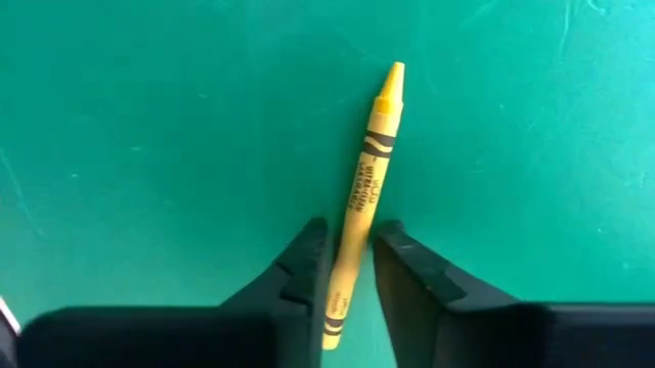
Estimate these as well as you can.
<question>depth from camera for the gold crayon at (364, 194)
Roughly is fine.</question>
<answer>~90 millimetres</answer>
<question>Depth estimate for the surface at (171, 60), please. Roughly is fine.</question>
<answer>~85 millimetres</answer>
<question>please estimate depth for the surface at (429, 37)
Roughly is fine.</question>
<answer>~85 millimetres</answer>
